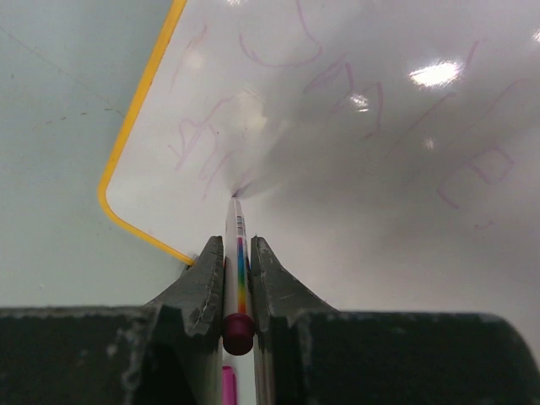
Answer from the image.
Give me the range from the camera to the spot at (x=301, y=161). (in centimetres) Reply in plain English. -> The estimated depth of the spot at (x=301, y=161) from the camera is 20.7 cm.
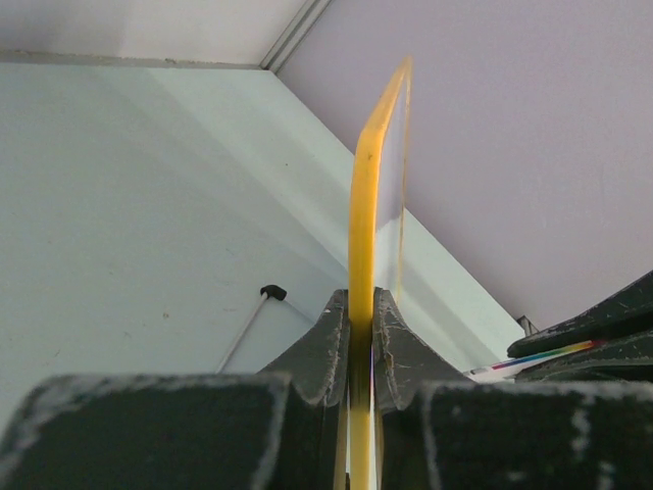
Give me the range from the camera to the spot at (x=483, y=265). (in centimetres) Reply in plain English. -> The estimated depth of the spot at (x=483, y=265) from the camera is 88.0 cm.
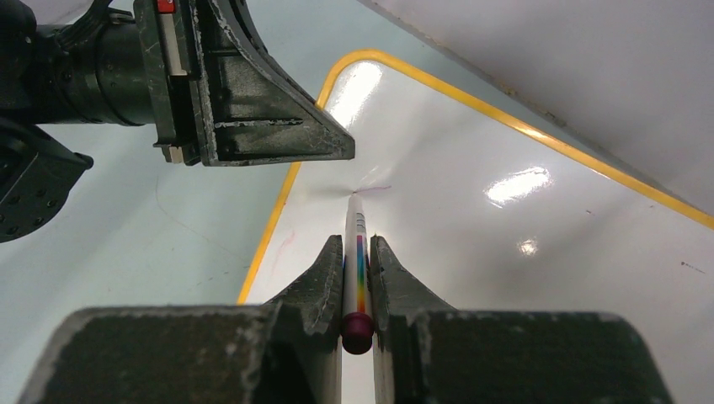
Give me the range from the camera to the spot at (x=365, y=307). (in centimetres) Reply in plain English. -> The estimated depth of the spot at (x=365, y=307) from the camera is 9.6 cm.
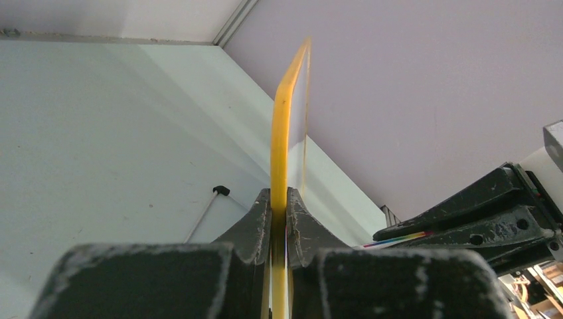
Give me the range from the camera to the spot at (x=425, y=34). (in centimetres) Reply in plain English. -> The estimated depth of the spot at (x=425, y=34) from the camera is 72.8 cm.
